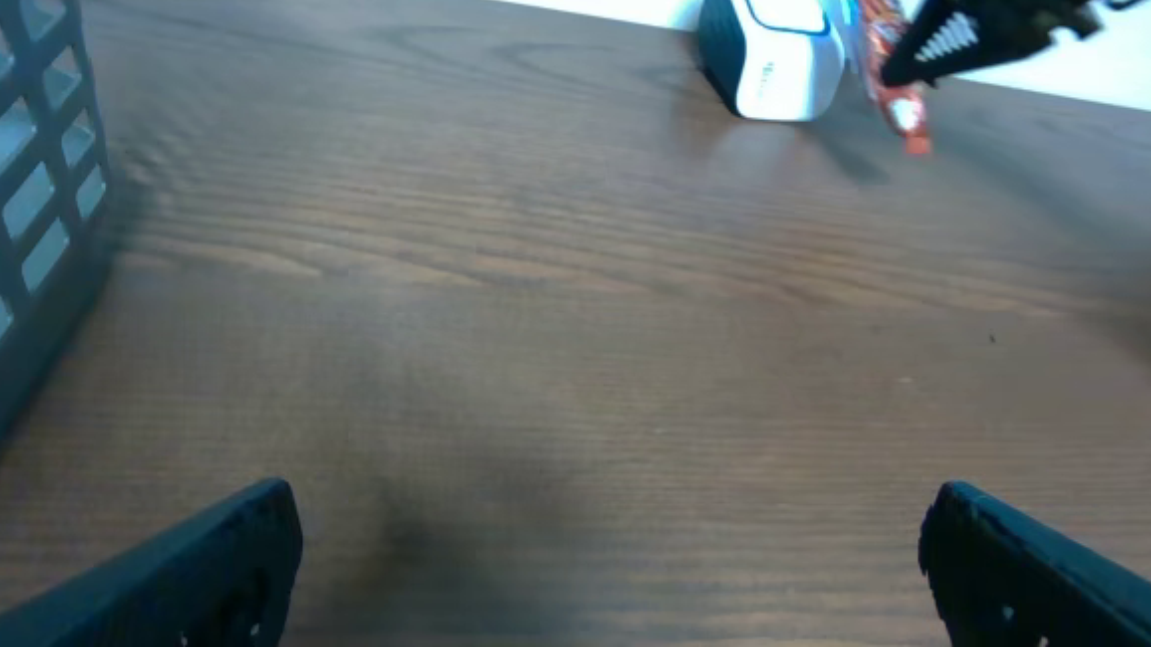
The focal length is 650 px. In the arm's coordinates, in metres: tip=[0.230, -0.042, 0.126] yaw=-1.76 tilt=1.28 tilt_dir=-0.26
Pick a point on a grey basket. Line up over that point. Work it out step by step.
Grey basket: at (38, 182)
Spot straight below the gripper: below the image
Offset right in the image ≈ -0.170 m
Offset up in the image ≈ 0.121 m
Image right, in the arm's axes = (cos(yaw), sin(yaw)) = (cos(-1.76), sin(-1.76)) = (-0.188, -0.982)
Image up, in the arm's axes = (-sin(yaw), cos(yaw)) = (0.982, -0.188)
Move = offset right · image right + offset up · image up = -0.170 · (-0.188, -0.982) + 0.121 · (0.982, -0.188) = (0.151, 0.144) m
Goal = tip + move = (0.230, -0.042) + (0.151, 0.144) = (0.381, 0.102) m
Length of the move = √(0.151² + 0.144²) = 0.209 m
Lined up to begin with (within 0.02 m)? 0.209 ≥ 0.02, so no
